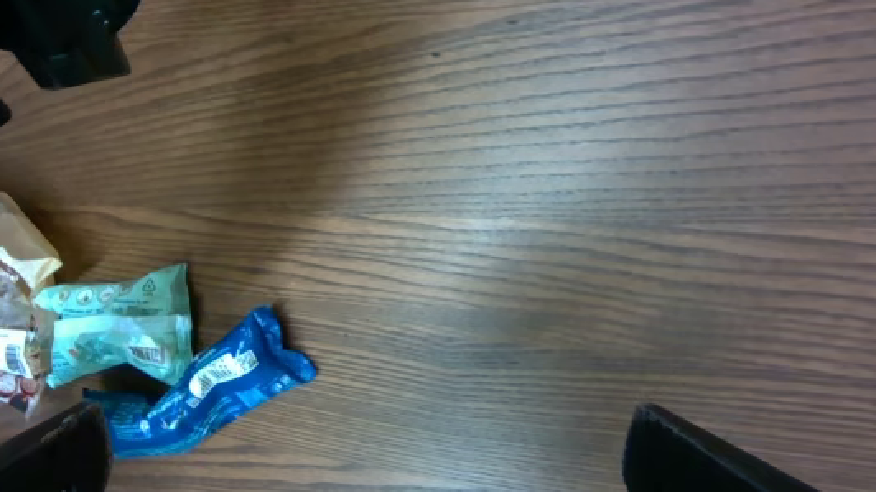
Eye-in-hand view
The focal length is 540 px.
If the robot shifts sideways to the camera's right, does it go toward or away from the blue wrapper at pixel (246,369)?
away from
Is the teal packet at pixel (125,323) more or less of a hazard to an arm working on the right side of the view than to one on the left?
less
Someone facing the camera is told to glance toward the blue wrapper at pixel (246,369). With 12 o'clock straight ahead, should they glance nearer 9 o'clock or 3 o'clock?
3 o'clock
